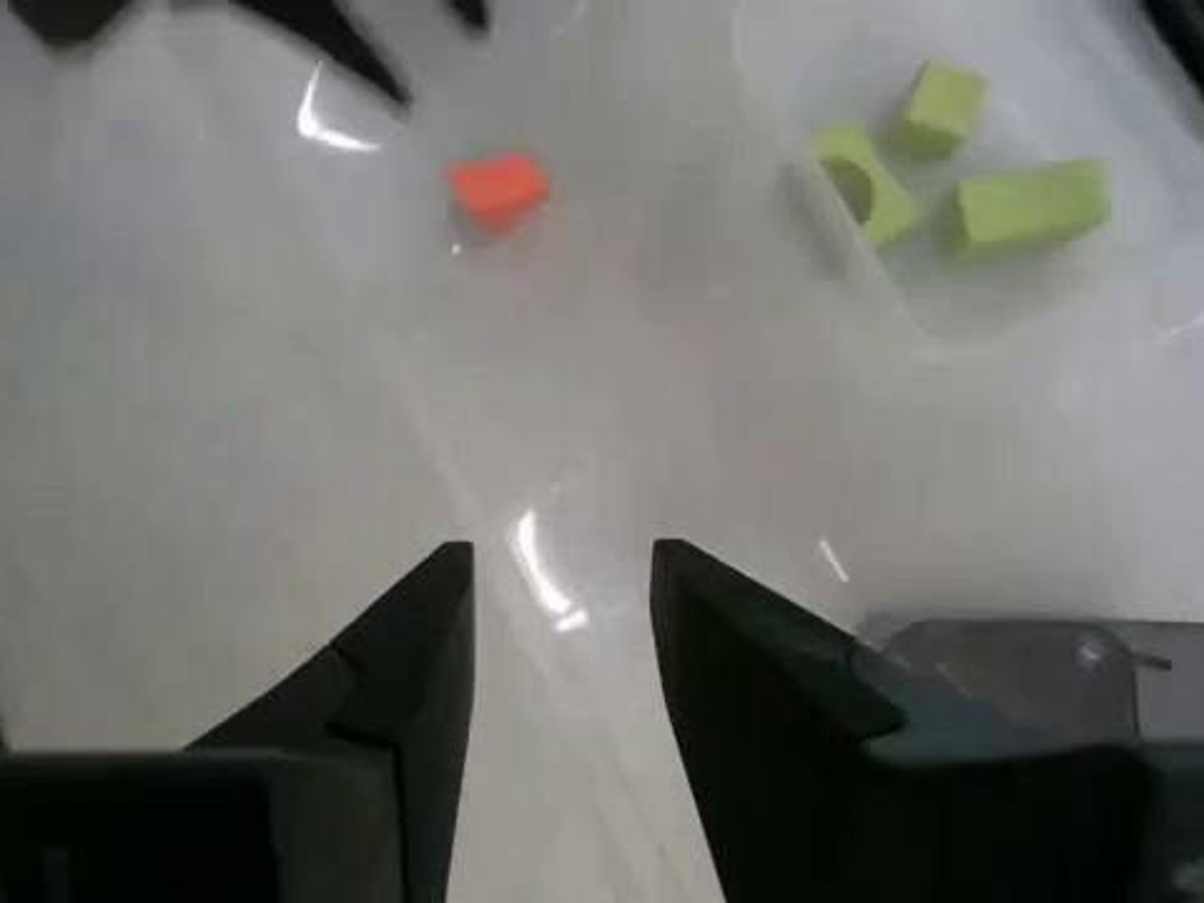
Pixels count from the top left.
How long is the green brick at (1042,204) at its longest point? Answer in m. Number only.
0.064

What's the small green block at (936,126)'s width? Answer in m. Number only.
0.032

Before I do anything, I need to know how wide the green brick at (1042,204) is. Answer in m. Number only.
0.033

What's the distance to the green brick at (1042,204) from the camera position? Answer in m. Number only.
0.361

